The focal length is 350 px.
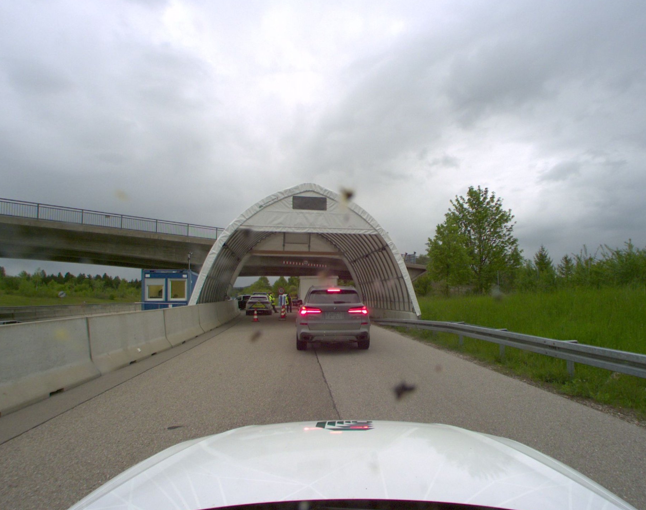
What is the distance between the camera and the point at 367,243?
20469 millimetres

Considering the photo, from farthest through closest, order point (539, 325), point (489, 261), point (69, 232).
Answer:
1. point (489, 261)
2. point (69, 232)
3. point (539, 325)

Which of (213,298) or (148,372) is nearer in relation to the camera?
(148,372)

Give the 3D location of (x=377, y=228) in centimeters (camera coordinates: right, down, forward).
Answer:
(268, -126, 1689)

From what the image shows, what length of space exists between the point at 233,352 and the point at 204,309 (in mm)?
6301

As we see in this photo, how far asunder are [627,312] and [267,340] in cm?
979

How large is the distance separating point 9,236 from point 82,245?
4.24m

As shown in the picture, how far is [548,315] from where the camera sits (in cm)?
894

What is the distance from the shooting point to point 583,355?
16.4 ft

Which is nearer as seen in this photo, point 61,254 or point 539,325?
point 539,325

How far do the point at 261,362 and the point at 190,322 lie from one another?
618cm

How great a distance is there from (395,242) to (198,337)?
32.5ft

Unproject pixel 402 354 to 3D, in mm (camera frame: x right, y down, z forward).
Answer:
(1993, 2433, 8280)

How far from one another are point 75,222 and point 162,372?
1007 inches

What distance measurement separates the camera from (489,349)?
8.49 m

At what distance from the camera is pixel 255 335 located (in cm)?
1259

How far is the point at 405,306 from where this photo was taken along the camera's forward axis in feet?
60.4

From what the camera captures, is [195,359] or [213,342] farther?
[213,342]

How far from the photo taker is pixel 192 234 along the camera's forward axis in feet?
103

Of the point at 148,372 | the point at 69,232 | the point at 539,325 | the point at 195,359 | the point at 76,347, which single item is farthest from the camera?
the point at 69,232

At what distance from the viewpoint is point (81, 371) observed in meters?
6.25

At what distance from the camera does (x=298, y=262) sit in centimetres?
3910

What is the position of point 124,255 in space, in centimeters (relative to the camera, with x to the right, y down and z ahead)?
(-1684, 18, 3042)
